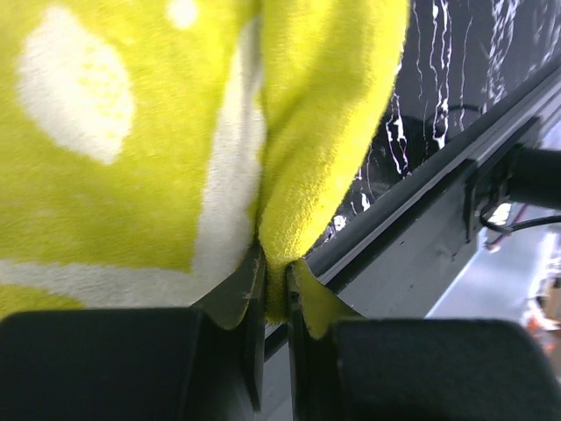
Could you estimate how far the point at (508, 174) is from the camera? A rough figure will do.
0.36 metres
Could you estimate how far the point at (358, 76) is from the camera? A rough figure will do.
0.14 metres
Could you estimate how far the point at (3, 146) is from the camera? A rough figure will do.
0.10 metres
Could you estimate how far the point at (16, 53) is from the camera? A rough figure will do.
0.10 metres
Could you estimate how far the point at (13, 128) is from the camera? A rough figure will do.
0.10 metres
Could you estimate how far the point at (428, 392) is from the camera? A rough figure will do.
0.03 metres
